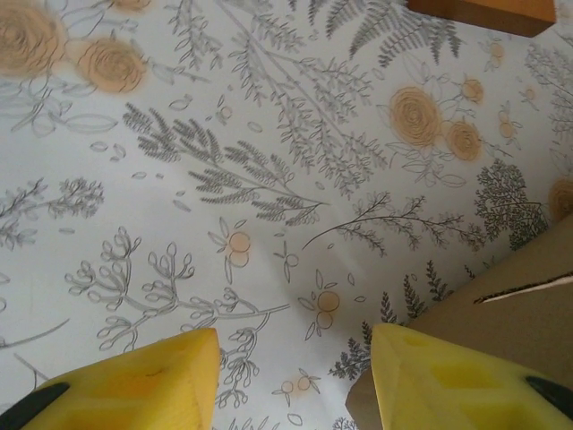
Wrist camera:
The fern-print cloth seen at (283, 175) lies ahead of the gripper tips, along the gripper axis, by 11 cm.
